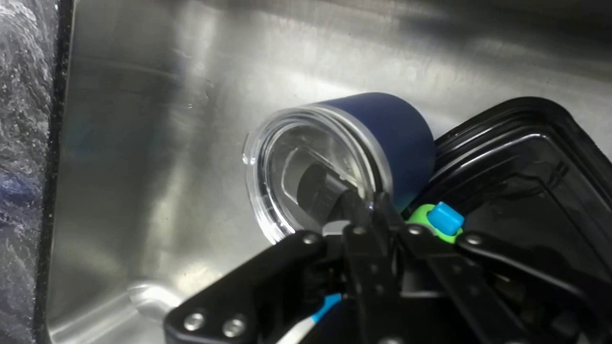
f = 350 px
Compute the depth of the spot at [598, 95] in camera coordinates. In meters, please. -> 0.254m or so.
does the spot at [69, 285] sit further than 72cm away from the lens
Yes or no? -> no
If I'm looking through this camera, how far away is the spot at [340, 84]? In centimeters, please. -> About 32.0cm.
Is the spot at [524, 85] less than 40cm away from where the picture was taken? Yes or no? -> yes
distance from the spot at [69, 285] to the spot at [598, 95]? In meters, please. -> About 0.492m, straight-line.
